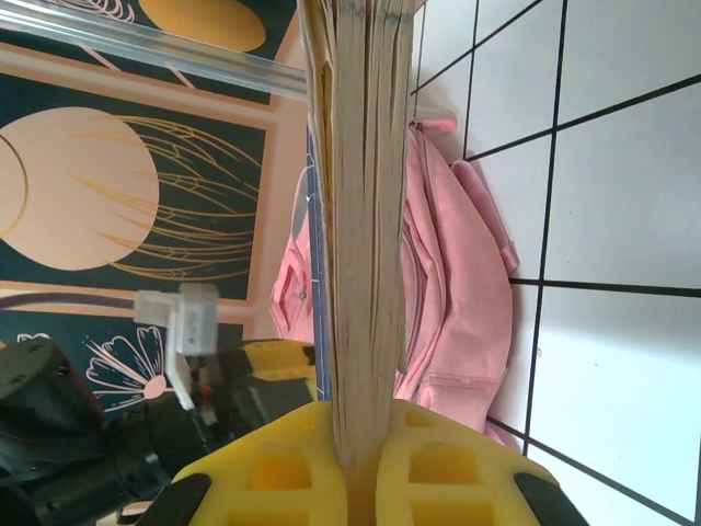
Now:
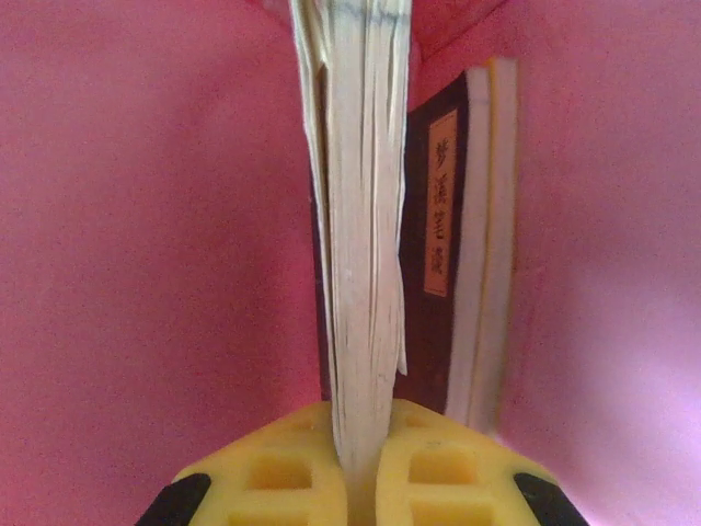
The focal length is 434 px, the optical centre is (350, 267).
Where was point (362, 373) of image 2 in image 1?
moved
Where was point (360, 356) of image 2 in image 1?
moved
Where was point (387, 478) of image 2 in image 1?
on the gripper
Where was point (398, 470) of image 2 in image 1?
on the gripper
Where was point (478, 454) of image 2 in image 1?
on the gripper
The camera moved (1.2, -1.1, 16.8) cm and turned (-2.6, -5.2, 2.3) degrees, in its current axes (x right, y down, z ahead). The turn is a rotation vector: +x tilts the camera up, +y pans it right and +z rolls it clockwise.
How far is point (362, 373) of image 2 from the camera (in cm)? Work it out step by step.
Match in image 1: it moved, so can't triangulate
Depth ≈ 7.0 cm
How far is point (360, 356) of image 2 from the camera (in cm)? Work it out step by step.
Match in image 1: it moved, so can't triangulate
Depth ≈ 7.0 cm
